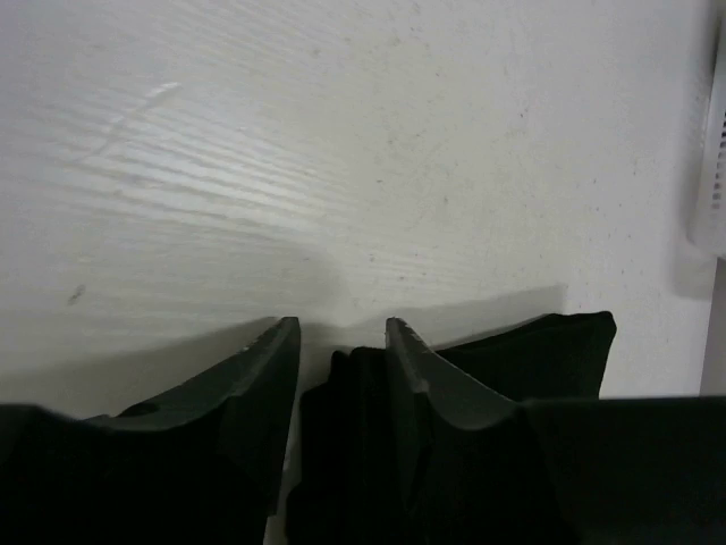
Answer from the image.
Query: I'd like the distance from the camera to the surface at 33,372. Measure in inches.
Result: 4.2 inches
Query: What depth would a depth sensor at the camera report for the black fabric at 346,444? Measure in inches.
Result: 6.7 inches
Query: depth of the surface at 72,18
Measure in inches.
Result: 4.1 inches
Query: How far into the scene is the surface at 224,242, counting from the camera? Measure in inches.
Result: 5.3 inches
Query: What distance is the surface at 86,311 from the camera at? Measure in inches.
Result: 4.4 inches
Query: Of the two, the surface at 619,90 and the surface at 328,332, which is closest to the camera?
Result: the surface at 328,332
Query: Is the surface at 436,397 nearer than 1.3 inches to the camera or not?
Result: nope
